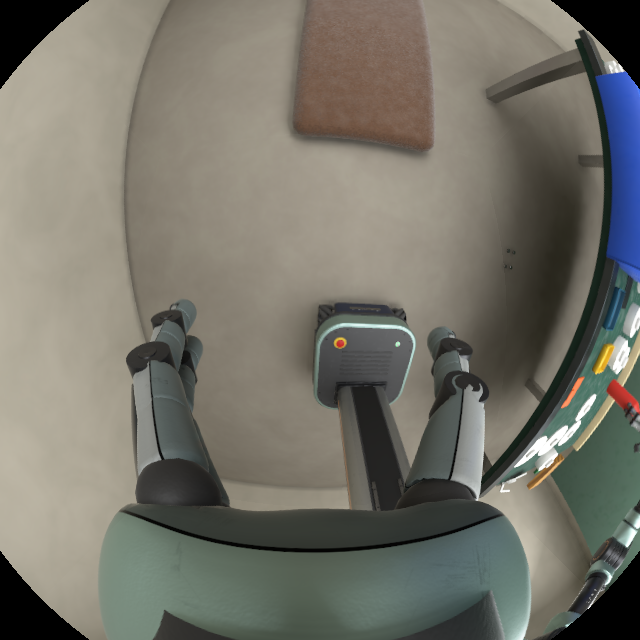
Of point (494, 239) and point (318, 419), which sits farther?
point (318, 419)

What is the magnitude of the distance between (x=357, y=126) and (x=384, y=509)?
1.265m

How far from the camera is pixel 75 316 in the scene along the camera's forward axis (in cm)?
62.6

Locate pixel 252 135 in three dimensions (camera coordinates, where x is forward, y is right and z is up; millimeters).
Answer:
(772, -288, 788)

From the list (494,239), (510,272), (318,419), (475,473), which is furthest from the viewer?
(318,419)

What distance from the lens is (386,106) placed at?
2.079ft

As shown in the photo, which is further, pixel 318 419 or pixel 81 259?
pixel 318 419

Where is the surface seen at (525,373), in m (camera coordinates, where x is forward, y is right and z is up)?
(1.392, 1.675, -0.436)

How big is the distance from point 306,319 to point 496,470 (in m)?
1.170

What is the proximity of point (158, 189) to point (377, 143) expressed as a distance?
40.56 inches

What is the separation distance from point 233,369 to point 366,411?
31.05 inches

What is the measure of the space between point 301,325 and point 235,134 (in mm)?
959

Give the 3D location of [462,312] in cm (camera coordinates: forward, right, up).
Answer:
(114.7, 78.4, 4.1)

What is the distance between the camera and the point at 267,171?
2.788ft

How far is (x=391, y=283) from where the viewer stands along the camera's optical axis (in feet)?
3.528

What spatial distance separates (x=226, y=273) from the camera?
103.5 centimetres

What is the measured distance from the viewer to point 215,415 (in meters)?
1.435

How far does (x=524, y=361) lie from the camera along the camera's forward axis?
1336mm

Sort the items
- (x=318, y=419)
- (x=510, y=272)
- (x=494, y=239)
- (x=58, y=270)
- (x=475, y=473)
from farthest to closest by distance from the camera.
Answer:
(x=318, y=419)
(x=510, y=272)
(x=494, y=239)
(x=58, y=270)
(x=475, y=473)

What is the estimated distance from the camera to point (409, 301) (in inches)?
43.91

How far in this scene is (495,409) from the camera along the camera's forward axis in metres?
1.541

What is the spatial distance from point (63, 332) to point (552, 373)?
3388 mm

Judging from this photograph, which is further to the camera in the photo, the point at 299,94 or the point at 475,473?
the point at 299,94
